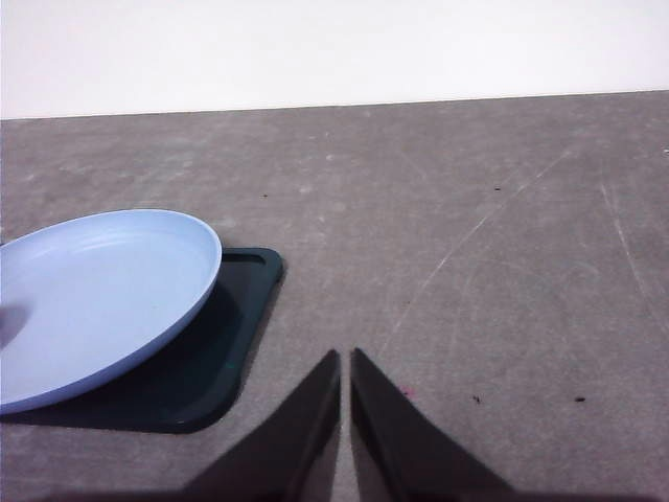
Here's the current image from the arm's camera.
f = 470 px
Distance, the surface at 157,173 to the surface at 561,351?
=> 44.6 cm
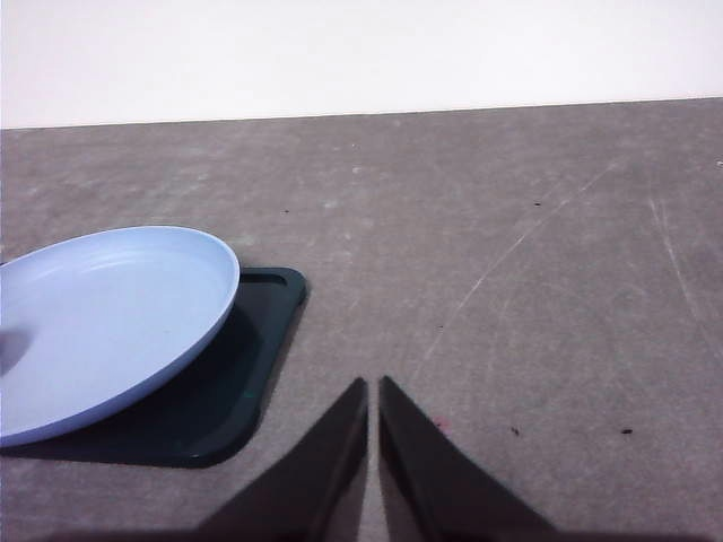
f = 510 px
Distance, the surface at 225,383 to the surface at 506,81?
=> 54.6 cm
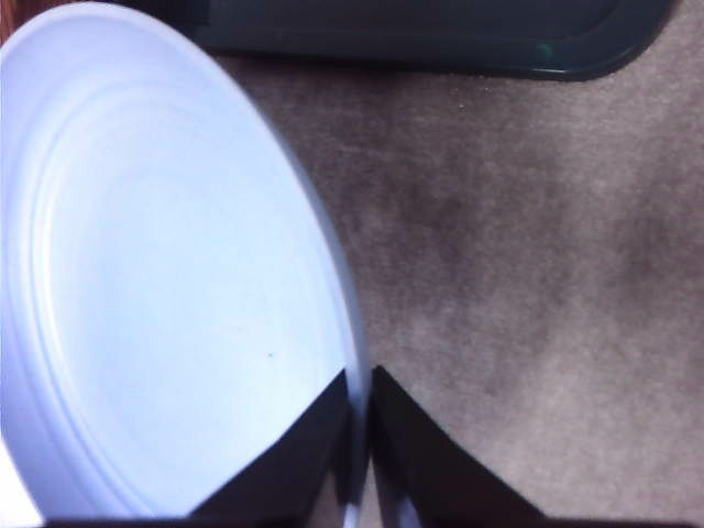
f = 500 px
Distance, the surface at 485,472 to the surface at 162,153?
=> 12.8 cm
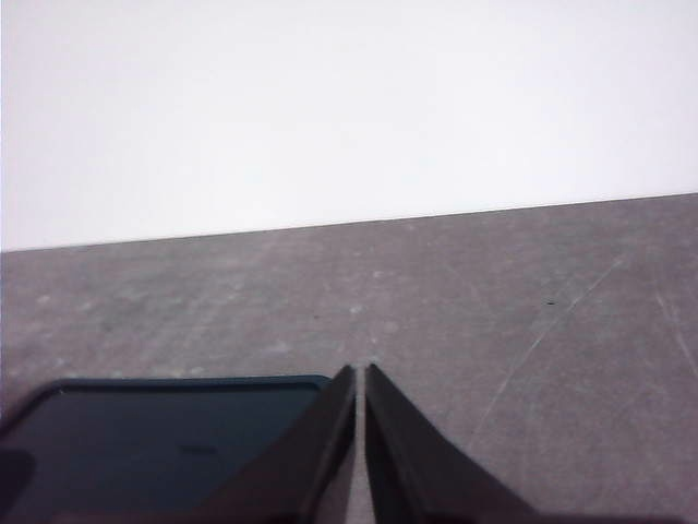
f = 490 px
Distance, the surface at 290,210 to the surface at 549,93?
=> 39.1 cm
